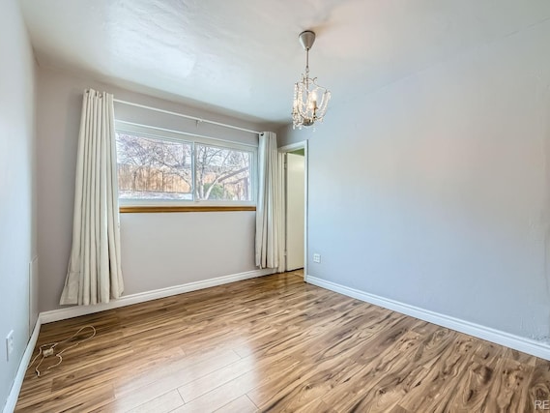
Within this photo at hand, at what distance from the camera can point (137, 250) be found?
3049mm

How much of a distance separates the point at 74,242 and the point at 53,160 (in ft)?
2.72

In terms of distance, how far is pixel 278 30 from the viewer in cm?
190

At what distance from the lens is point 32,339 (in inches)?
83.0

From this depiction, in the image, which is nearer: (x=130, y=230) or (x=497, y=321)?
(x=497, y=321)

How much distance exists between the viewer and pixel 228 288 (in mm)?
3519

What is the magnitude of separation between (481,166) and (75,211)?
3.76 meters

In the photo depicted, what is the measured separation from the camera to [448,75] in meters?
2.25

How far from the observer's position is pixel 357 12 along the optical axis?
1.69 metres

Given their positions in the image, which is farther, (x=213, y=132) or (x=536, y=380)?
(x=213, y=132)

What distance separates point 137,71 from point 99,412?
8.94 feet

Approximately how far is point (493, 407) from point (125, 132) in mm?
3946

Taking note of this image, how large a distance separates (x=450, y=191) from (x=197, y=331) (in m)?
2.66

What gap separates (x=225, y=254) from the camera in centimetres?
374

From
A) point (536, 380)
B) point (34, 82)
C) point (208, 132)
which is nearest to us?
point (536, 380)

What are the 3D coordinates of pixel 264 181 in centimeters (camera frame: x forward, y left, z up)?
(396, 15, 39)

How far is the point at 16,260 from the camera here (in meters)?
1.73

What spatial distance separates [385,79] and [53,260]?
3808mm

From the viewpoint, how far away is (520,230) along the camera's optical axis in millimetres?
1870

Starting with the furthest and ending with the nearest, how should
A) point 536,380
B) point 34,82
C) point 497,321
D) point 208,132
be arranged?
point 208,132 → point 34,82 → point 497,321 → point 536,380

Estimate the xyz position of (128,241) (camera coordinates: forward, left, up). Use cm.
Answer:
(299, 169, -40)

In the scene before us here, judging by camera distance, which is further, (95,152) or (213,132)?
(213,132)

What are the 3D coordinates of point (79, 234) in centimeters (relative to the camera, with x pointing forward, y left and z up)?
(258, 191, -28)
